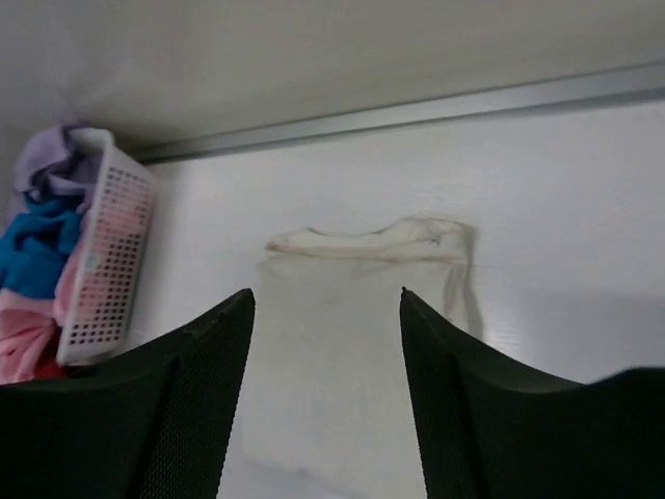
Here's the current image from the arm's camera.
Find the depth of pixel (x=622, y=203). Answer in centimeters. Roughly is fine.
That's 31 centimeters.
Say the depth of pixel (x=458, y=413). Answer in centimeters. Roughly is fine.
It's roughly 8 centimeters from the lens.
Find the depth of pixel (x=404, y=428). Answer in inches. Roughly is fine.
13 inches.
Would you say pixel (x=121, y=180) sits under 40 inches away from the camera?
Yes
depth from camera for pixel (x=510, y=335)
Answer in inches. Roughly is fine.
Looks like 13 inches.
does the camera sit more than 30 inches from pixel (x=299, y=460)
No
